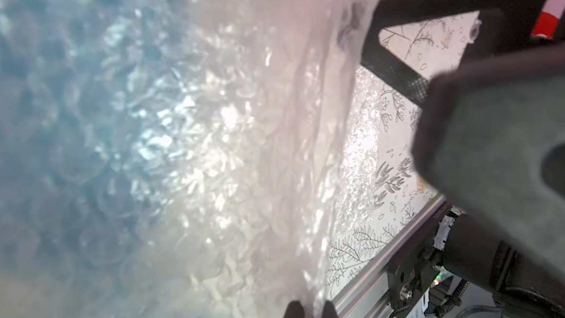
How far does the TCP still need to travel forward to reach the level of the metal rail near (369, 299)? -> That'd be 0.134 m.
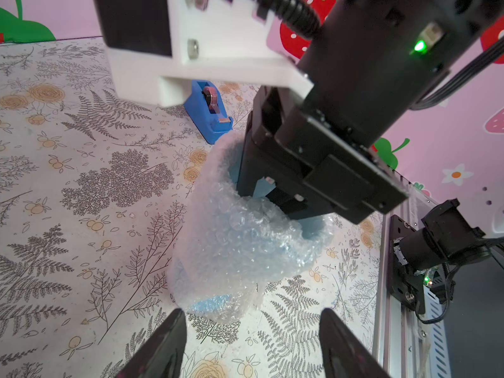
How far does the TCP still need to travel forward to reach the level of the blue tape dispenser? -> That'd be 0.332 m.
